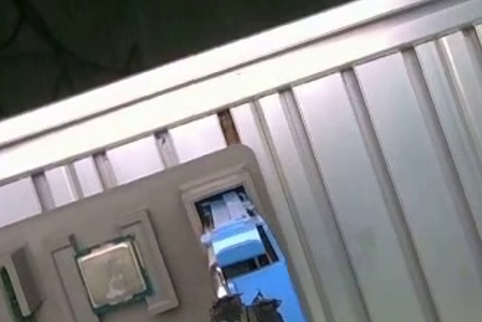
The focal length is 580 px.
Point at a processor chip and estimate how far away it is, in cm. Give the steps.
Pixel: (110, 268)
Opposite edges: (103, 246), (122, 303)
Span in pixels = √((122 - 103)² + (303 - 246)²) = 60 px
Actual span ≈ 3.4 cm
Distance from the camera = focal length · actual span / span in pixels = 580 · 3.4 / 60 = 32.9 cm
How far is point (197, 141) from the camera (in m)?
0.349
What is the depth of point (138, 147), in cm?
34.9
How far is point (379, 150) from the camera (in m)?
0.351
